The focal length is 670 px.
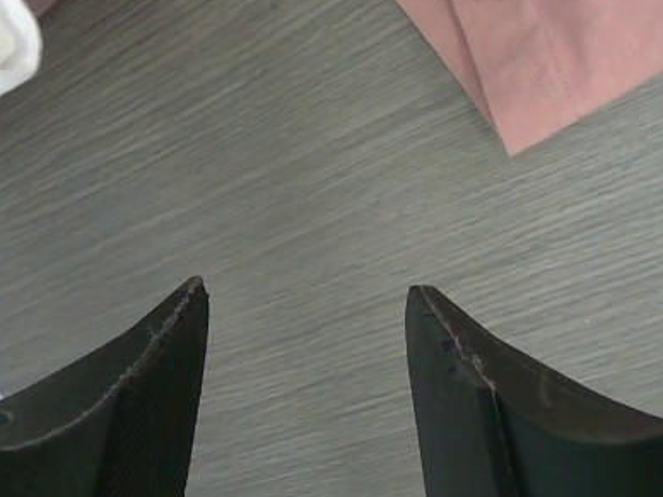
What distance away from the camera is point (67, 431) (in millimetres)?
69

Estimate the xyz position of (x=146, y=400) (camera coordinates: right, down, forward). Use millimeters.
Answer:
(-25, 21, 93)

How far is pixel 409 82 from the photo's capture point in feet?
0.804

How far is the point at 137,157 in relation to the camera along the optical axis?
294mm

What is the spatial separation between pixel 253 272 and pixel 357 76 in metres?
0.099

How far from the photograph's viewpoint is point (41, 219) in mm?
325

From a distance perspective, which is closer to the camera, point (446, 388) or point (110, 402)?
point (110, 402)

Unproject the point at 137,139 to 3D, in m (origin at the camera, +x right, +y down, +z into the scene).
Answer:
(-0.085, -0.048, 0.291)

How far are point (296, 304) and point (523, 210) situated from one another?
0.106m

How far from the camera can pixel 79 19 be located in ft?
0.914

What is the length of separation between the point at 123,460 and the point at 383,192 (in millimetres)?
193

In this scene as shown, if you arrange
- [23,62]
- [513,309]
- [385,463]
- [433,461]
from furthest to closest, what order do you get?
[385,463]
[513,309]
[23,62]
[433,461]

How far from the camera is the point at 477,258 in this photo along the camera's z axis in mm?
262

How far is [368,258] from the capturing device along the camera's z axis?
10.90 inches

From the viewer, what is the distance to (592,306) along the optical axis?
0.254 m

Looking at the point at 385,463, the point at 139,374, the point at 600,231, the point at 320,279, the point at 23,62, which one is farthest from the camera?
the point at 385,463

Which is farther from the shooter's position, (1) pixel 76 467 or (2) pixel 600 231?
(2) pixel 600 231

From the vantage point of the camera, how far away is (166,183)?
294 mm

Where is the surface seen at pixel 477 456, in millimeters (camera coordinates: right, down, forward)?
(18, 26, 86)

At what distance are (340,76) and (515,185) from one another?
0.077m

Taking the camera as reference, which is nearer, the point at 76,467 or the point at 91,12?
the point at 76,467

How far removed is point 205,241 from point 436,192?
0.106 meters

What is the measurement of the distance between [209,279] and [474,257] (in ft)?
0.393
